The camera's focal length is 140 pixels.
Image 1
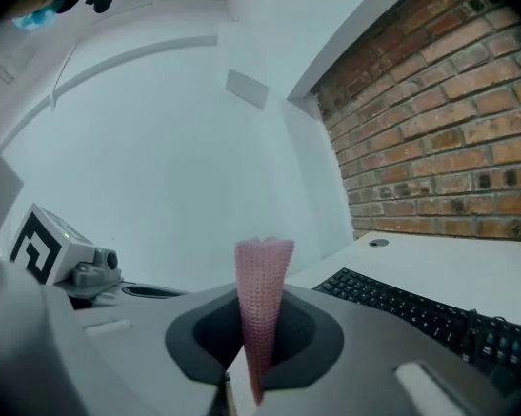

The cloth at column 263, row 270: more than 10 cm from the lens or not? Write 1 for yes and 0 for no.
0

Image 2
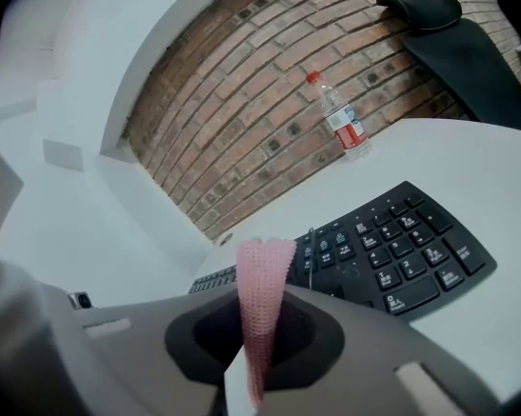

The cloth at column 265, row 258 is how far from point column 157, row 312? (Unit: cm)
Roughly 5.9 cm in a straight line.

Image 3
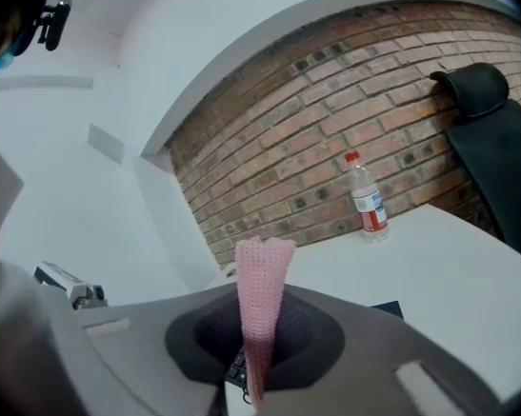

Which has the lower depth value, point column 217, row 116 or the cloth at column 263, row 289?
The cloth at column 263, row 289, I think.

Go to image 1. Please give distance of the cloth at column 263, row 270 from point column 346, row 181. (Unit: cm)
64.5 cm

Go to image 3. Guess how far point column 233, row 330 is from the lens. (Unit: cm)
I'd estimate 7.3 cm.

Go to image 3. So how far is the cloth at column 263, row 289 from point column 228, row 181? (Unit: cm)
approx 52.7 cm

